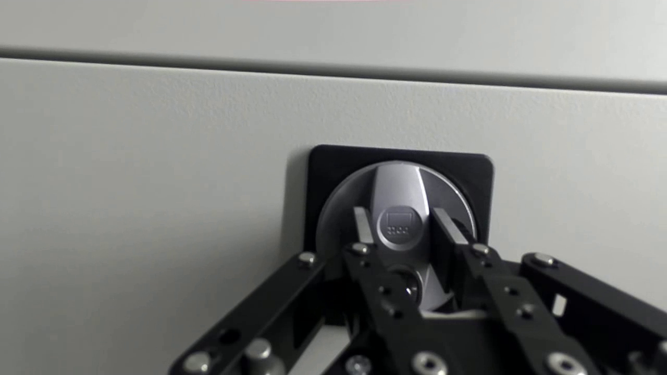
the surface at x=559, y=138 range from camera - 17 centimetres.
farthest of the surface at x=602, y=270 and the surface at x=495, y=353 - The surface at x=602, y=270.
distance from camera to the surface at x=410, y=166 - 16 centimetres.
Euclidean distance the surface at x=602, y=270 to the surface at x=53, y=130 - 27 centimetres.
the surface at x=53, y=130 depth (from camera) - 17 centimetres.
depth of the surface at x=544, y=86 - 17 centimetres.
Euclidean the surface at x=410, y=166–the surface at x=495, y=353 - 9 centimetres.
